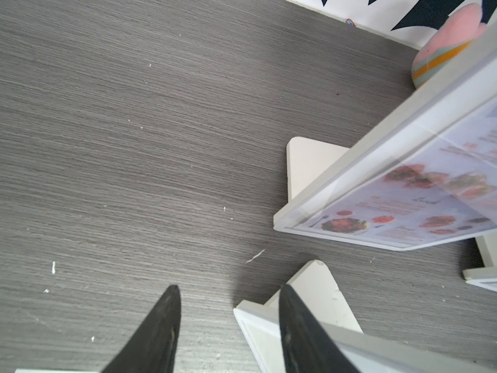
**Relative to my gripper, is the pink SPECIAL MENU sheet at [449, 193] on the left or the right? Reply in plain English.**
Pretty sure it's right.

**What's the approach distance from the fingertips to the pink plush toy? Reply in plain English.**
Approximately 230 mm.

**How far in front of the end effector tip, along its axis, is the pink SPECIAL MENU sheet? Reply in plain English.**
50 mm more.

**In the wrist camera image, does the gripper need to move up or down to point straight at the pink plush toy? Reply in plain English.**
Head up to aim at the pink plush toy.

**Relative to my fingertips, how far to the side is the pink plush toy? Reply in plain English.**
That's 280 mm right.

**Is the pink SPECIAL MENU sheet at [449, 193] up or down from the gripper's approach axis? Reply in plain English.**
The gripper should go up.

